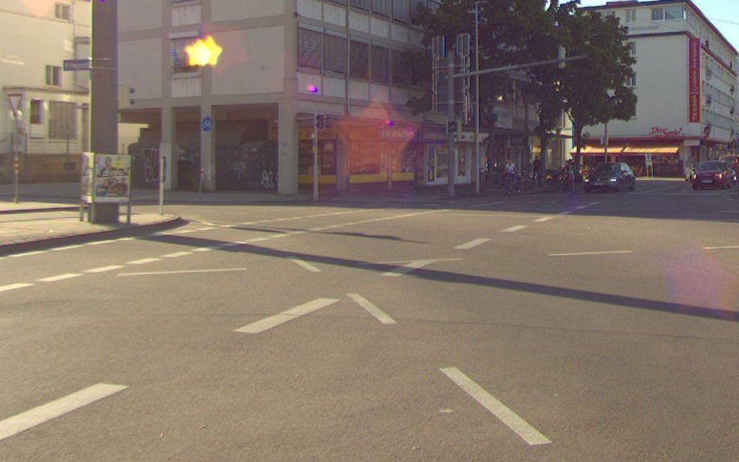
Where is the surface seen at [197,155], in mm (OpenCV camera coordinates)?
(-7916, -3451, 36246)

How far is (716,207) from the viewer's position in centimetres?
2091

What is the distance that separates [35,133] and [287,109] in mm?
23166

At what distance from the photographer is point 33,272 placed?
984 cm

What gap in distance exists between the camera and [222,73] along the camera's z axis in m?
32.6

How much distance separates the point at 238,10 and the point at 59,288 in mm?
25142

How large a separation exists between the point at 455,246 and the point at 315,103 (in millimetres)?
21065

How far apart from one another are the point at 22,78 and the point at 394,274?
45.2 m

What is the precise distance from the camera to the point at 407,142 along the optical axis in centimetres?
4049

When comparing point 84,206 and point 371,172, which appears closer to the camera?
point 84,206

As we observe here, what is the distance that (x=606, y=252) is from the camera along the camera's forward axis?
1092cm

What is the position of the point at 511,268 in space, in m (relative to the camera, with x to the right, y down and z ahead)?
(1.83, 0.47, 9.58)

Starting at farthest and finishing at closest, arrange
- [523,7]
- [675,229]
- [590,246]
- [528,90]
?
[528,90] → [523,7] → [675,229] → [590,246]

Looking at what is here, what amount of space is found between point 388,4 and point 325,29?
17.4 ft

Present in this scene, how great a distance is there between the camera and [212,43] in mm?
32775

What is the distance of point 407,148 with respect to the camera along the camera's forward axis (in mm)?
38527

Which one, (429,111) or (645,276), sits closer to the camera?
(645,276)

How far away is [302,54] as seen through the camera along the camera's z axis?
30804 millimetres

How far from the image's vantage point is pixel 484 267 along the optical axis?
31.9 ft

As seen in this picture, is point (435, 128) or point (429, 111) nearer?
point (435, 128)

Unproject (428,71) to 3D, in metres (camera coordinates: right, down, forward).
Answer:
(2.86, -7.43, 35.78)

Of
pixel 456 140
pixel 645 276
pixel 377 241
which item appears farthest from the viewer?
pixel 456 140

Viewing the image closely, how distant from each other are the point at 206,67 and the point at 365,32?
725 centimetres
